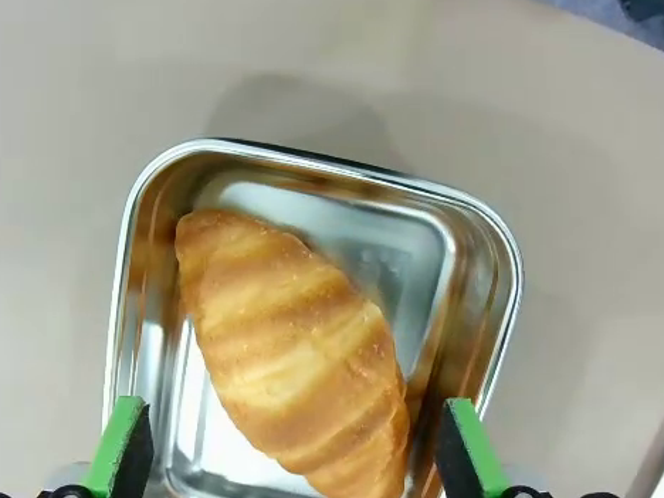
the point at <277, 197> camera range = 19.9 centimeters
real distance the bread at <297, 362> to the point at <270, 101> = 10.1 centimeters
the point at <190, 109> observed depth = 19.8 centimeters
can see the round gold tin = False
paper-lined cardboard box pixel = Not in this picture
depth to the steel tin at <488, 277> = 17.2 centimeters
